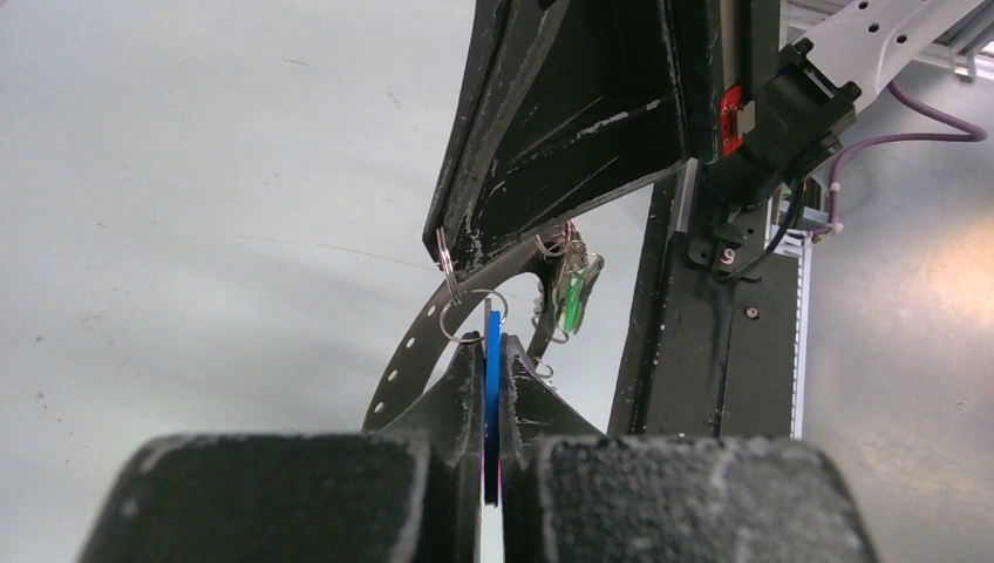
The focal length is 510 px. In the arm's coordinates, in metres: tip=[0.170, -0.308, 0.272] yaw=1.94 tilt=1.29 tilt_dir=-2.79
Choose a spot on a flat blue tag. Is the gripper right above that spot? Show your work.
Flat blue tag: pixel (492, 388)
Where the gripper would land: (477, 446)
Gap right in the picture ~ -0.002 m
Gap up in the picture ~ -0.022 m (measured parallel to the ground, though from here the point appears above the landing spot)
Picture right, in the arm's axes = (cos(yaw), sin(yaw)) = (cos(1.94), sin(1.94)) = (-0.361, 0.933)
Picture up, in the arm's axes = (-sin(yaw), cos(yaw)) = (-0.933, -0.361)
Move = gap right * picture right + gap up * picture up = -0.002 * (-0.361, 0.933) + (-0.022) * (-0.933, -0.361) = (0.021, 0.006) m
Goal = tip + move = (0.170, -0.308) + (0.021, 0.006) = (0.191, -0.302) m
Distance to move = sqrt(0.021**2 + 0.006**2) = 0.022 m
Lined up (within 0.02 m)? 0.022 >= 0.02, so no
